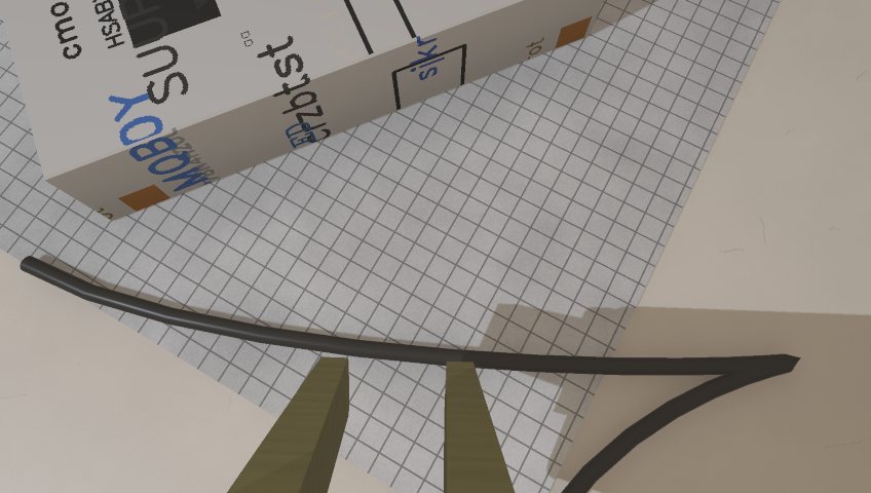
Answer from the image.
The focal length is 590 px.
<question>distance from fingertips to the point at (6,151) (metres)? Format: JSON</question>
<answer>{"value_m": 0.20}</answer>
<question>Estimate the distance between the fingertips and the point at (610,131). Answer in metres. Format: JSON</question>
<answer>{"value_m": 0.14}</answer>
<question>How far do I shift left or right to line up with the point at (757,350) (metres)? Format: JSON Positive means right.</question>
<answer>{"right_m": 0.13}</answer>
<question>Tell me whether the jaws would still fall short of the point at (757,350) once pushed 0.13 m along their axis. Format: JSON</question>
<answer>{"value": false}</answer>
